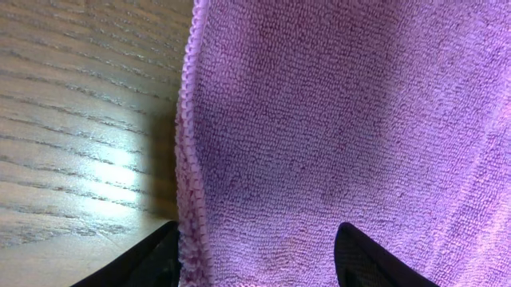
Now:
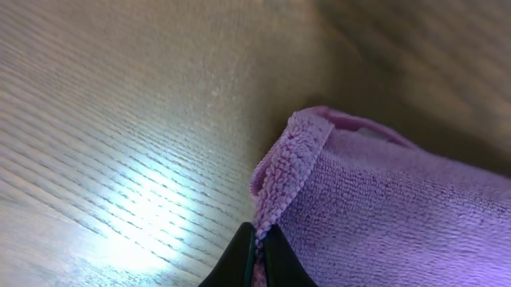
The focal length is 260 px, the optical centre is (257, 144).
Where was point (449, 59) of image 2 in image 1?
out of view
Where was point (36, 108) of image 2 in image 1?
out of view
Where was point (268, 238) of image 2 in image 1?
on the gripper
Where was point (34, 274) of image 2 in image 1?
out of view
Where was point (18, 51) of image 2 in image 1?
out of view
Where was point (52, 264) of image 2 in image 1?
out of view
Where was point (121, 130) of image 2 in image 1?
out of view
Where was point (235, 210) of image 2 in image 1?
[96, 79]
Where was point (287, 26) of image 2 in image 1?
out of view
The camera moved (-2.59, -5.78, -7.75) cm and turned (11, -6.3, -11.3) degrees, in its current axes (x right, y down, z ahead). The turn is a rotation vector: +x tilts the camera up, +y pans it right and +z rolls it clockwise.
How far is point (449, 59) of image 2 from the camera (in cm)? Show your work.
In image 1: out of view, so can't triangulate
Depth by eye ≈ 17.2 cm
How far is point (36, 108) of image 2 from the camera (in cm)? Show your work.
In image 1: out of view, so can't triangulate
Depth by eye ≈ 15.8 cm
